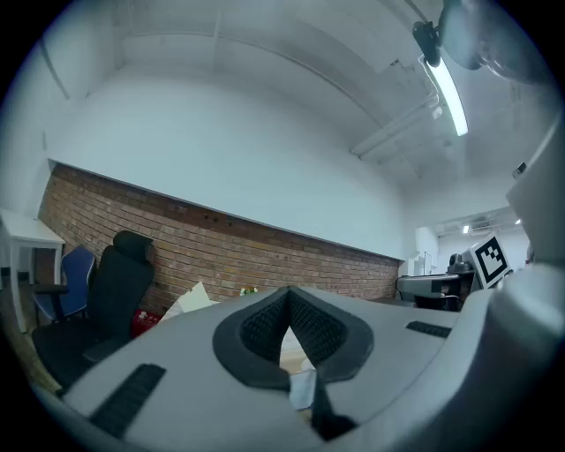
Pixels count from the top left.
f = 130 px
In this photo, of pixel (379,141) and pixel (238,166), the more distant one is pixel (379,141).
Taking depth into account, pixel (379,141) and pixel (238,166) are 6.0 feet apart.
In this image, the depth of pixel (334,169) is roughly 4.8 feet.
Checking pixel (326,177) against pixel (370,207), the one with less depth is pixel (326,177).
From the viewpoint of this photo, pixel (350,282) is 4.8 feet away.
The distance from the camera to pixel (339,237) is 4.3 feet.
A string stretched from pixel (339,237) to pixel (370,207) would measure 2.7 feet.
